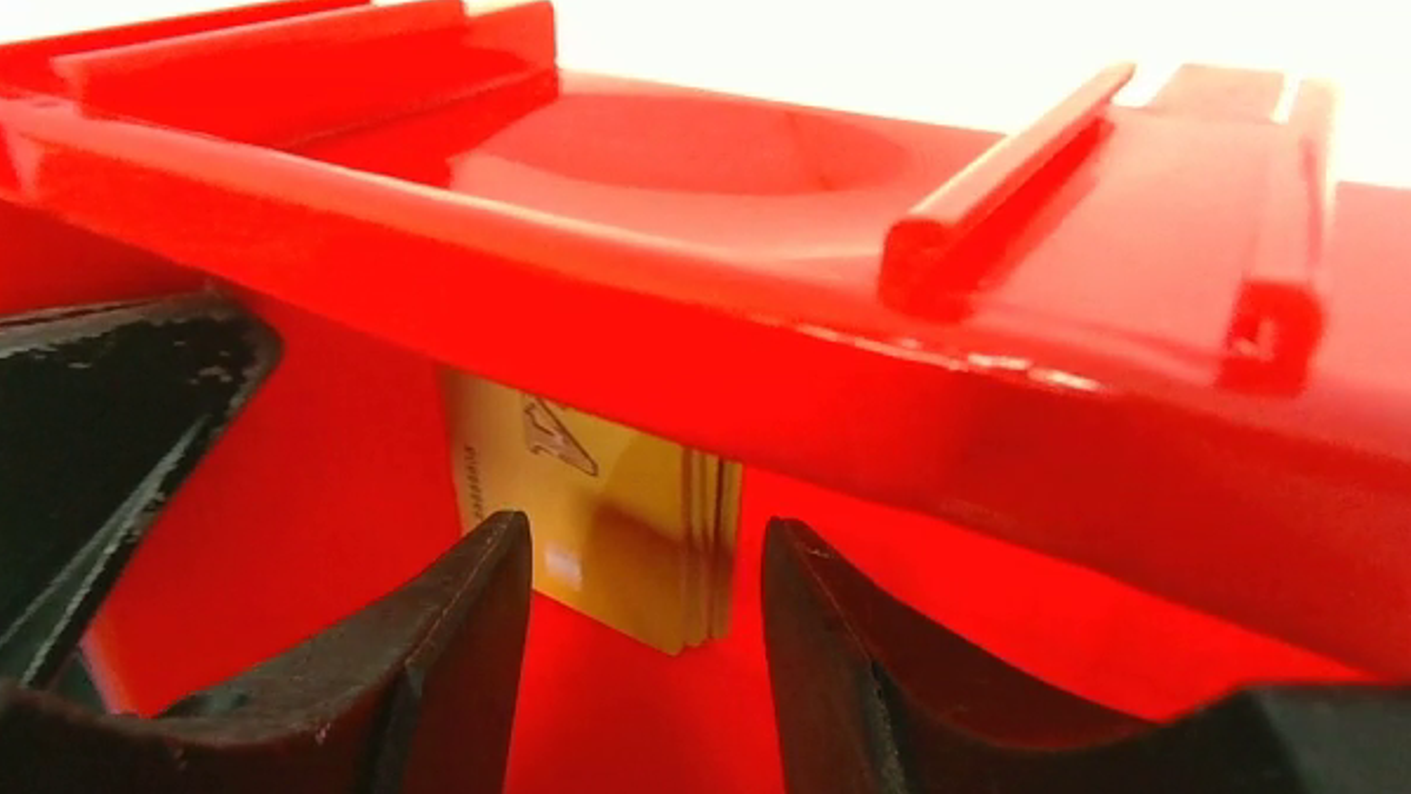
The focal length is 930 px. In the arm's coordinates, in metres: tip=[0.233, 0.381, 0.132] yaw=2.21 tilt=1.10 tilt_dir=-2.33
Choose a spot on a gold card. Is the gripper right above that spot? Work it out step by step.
Gold card: at (632, 510)
Spot straight below the gripper: (659, 543)
Offset right in the picture ≈ -0.004 m
Offset up in the picture ≈ 0.005 m
Picture right, in the arm's axes = (cos(yaw), sin(yaw)) = (cos(2.21), sin(2.21)) = (-0.597, 0.803)
Picture up, in the arm's axes = (-sin(yaw), cos(yaw)) = (-0.803, -0.597)
Move = offset right × picture right + offset up × picture up = -0.004 × (-0.597, 0.803) + 0.005 × (-0.803, -0.597) = (-0.002, -0.006) m
Target = tip + move = (0.233, 0.381) + (-0.002, -0.006) = (0.231, 0.375) m
Length of the move = √((-0.002)² + (-0.006)²) = 0.006 m
Lined up (within 0.02 m)? 0.006 < 0.02, so yes
